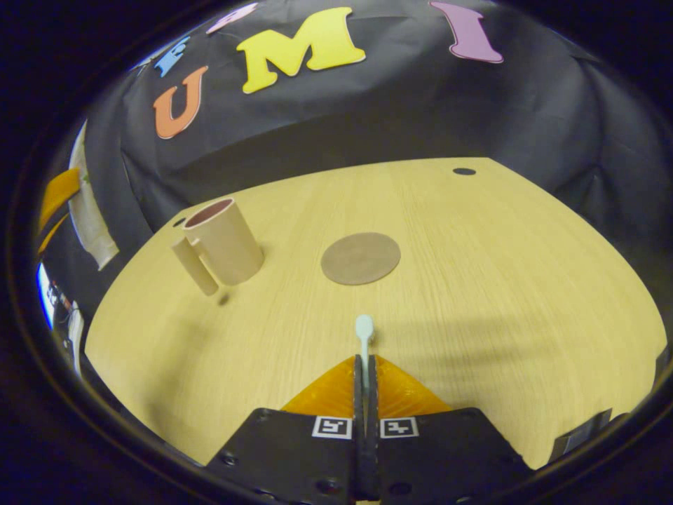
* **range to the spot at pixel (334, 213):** 15.3 in
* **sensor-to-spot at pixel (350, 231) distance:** 12.9 in
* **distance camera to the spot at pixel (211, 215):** 11.4 in
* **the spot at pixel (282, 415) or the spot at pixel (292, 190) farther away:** the spot at pixel (292, 190)
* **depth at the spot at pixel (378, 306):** 8.1 in
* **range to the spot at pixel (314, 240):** 13.2 in
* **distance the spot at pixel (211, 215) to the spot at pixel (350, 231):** 8.3 in
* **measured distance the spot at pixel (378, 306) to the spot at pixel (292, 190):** 17.7 in
